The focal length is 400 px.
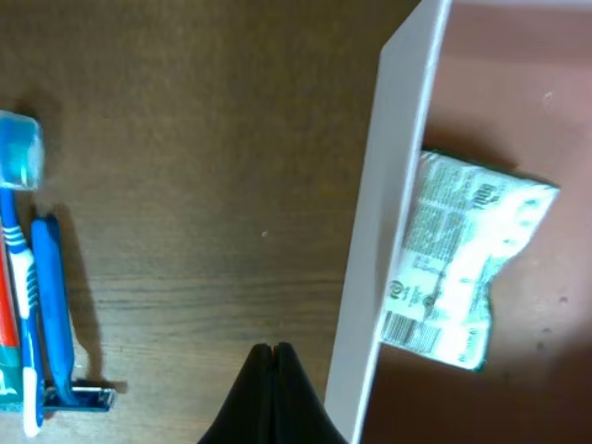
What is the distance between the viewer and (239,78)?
7.31 inches

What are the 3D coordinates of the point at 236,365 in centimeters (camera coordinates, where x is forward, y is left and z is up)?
(22.0, 3.3, -8.0)

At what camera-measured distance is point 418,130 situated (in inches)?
3.79

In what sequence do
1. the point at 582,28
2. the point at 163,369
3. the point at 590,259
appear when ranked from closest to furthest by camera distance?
1. the point at 582,28
2. the point at 590,259
3. the point at 163,369

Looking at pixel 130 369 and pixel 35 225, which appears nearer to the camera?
pixel 35 225

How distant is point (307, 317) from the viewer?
8.29 inches

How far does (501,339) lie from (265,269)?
0.124 meters

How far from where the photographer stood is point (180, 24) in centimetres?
18.2

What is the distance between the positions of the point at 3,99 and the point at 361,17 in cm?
18.1

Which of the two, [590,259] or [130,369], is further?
[130,369]

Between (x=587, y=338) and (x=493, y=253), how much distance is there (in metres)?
0.088

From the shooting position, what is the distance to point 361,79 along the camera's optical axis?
0.183 metres

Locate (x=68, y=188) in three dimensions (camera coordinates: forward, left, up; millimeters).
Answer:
(203, 119, 18)

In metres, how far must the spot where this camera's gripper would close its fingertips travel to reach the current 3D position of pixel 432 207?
0.098

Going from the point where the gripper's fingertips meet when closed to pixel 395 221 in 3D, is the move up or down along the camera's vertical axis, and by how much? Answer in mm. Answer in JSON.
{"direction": "up", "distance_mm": 34}

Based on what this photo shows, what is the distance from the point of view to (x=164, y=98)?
0.190 meters

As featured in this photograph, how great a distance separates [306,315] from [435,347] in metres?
0.066

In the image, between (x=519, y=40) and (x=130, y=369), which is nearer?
(x=519, y=40)

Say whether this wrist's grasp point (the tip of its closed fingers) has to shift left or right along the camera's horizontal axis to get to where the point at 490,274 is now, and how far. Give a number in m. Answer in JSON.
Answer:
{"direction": "right", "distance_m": 0.084}

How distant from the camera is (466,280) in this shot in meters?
0.164

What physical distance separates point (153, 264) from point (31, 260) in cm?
6.6

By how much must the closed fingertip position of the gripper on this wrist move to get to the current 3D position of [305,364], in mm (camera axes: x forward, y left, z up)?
(122, -10, -43)

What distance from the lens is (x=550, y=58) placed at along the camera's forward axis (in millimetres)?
173

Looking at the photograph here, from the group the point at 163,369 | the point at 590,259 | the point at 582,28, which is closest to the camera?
the point at 582,28

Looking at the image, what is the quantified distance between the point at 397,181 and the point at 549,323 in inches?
5.89

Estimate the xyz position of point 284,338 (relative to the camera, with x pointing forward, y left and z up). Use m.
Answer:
(0.214, 0.007, -0.062)

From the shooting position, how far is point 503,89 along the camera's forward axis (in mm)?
179
